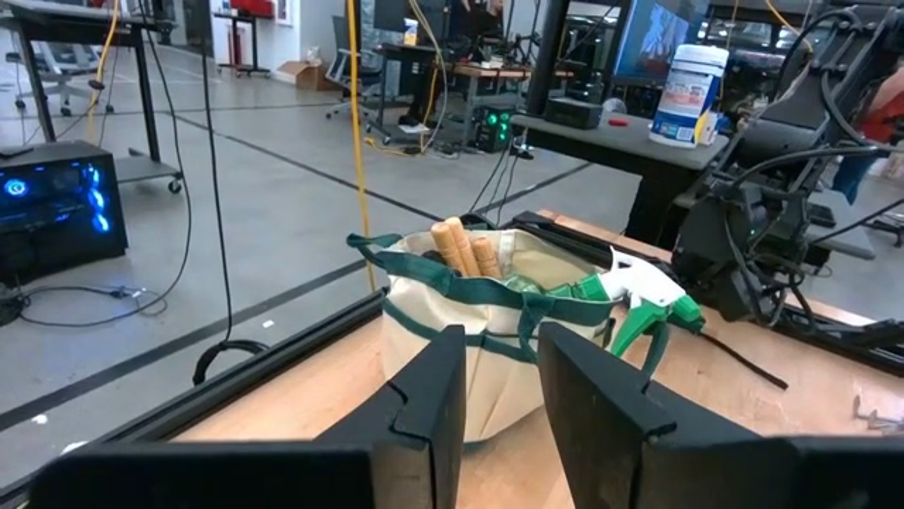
The bag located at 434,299 lies roughly 23.7 centimetres from the fingertips.
The forward distance from the fingertips along the gripper's pointing direction to the wooden tool handle located at 485,253 is 30.7 centimetres.
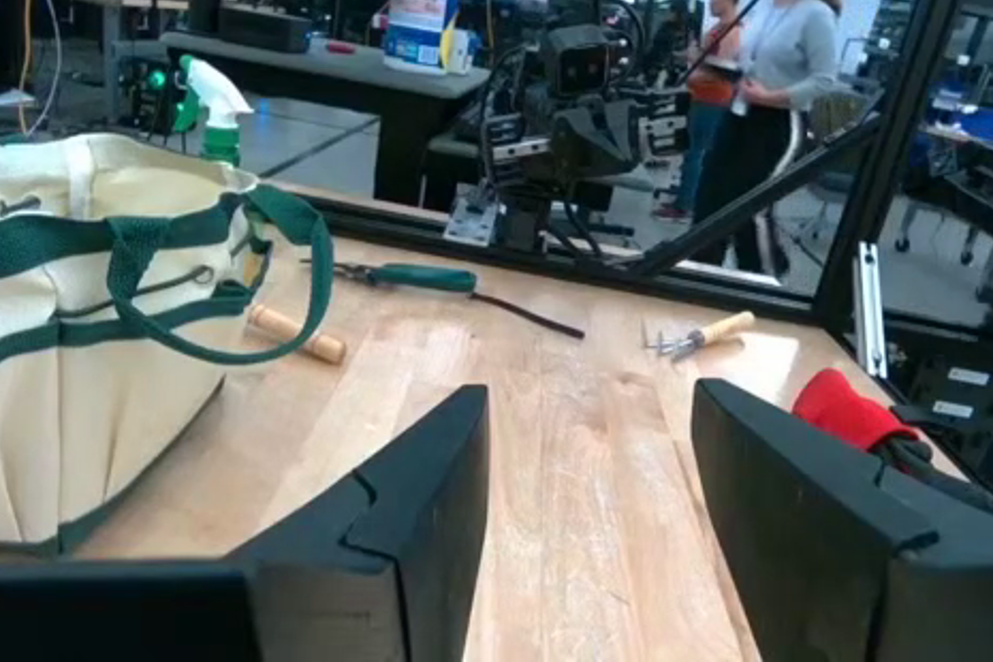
The wooden handle located at 329,353 lies roughly 40.5 centimetres from the fingertips.
The forward distance from the fingertips along the gripper's pointing direction to the bag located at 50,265 is 16.4 centimetres.
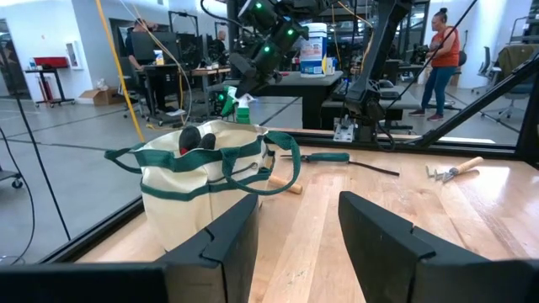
The bag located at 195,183 lies roughly 23.2 centimetres from the fingertips.
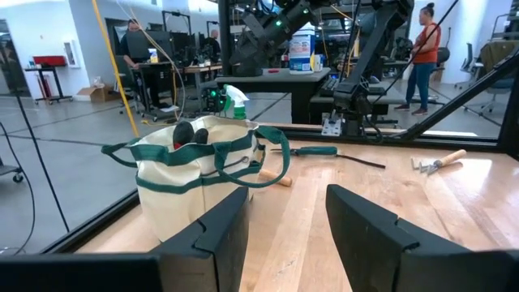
The bag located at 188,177 lies roughly 23.4 centimetres from the fingertips.
